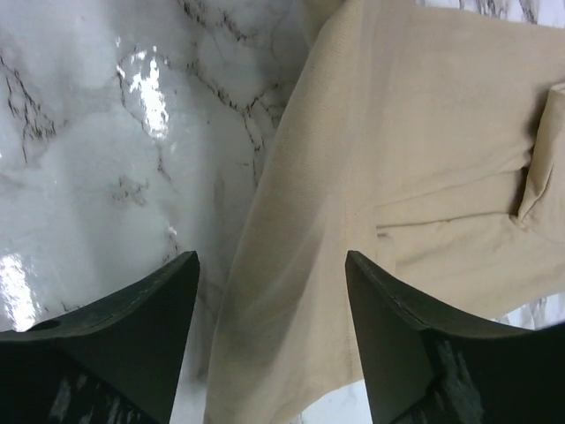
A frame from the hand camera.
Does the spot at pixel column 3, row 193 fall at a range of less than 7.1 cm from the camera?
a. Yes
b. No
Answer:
b. No
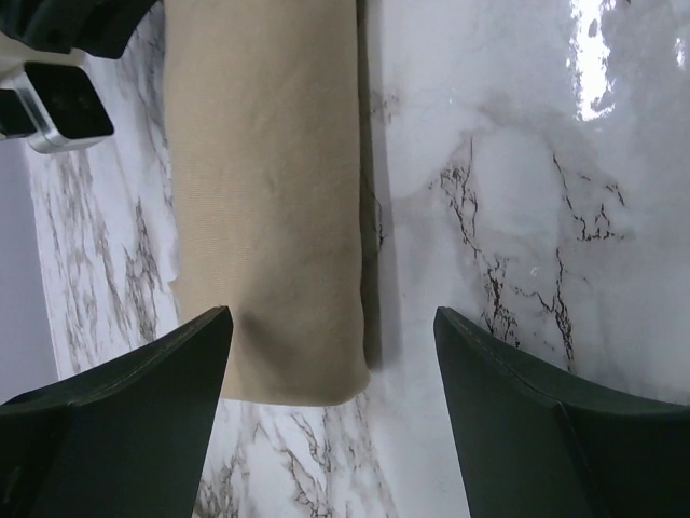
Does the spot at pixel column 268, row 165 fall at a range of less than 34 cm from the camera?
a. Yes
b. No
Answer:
a. Yes
